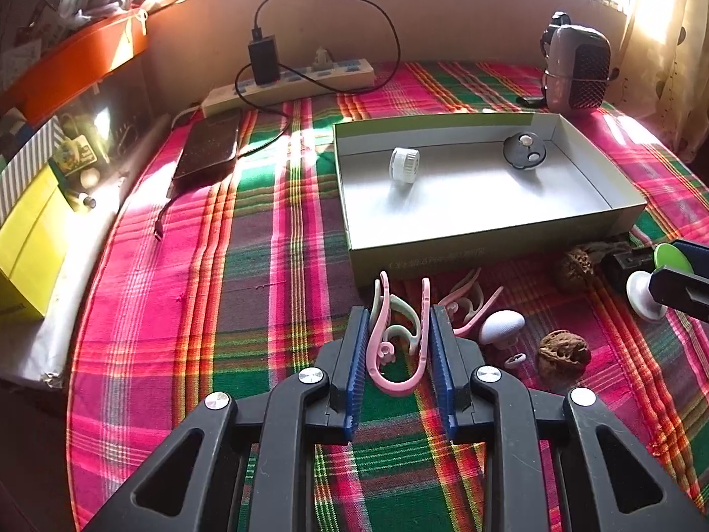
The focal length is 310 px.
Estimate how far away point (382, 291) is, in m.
0.13
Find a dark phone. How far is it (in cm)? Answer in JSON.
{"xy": [207, 150], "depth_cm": 28.1}
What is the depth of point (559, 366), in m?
0.13
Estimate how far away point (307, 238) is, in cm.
21.5
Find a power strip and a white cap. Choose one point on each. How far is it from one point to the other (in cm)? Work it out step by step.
Power strip: pixel (296, 84), depth ≈ 37.4 cm
White cap: pixel (405, 163), depth ≈ 23.3 cm
Gap across the image ≈ 20.8 cm
Depth gap = 37.4 - 23.3 = 14.1 cm
Straight-line distance = √(gap across the image² + depth gap²) = √(20.8² + 14.1²) = 25.1 cm
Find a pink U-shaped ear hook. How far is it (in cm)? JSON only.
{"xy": [399, 389], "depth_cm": 9.9}
